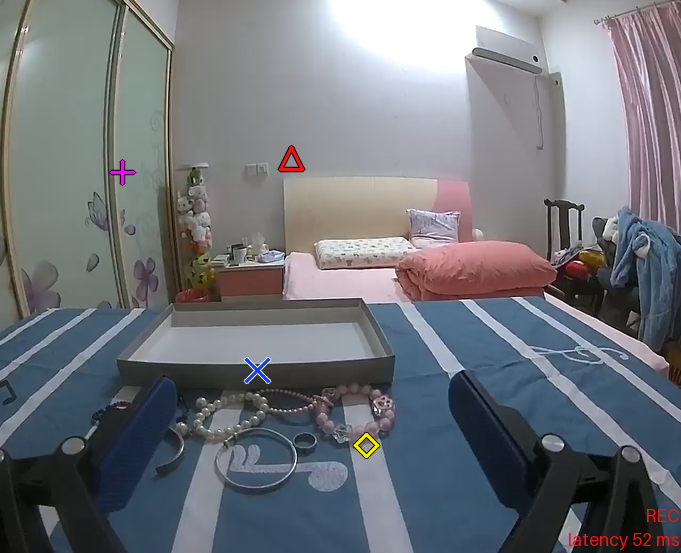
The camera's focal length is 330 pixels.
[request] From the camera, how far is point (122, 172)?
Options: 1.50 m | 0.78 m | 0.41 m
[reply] 1.50 m
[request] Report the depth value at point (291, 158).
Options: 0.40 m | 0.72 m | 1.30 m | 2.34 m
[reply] 2.34 m
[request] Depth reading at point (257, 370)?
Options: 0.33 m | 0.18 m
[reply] 0.33 m
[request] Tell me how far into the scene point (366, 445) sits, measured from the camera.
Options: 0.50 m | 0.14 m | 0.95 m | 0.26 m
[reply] 0.26 m
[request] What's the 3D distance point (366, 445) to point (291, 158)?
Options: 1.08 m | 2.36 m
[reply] 2.36 m
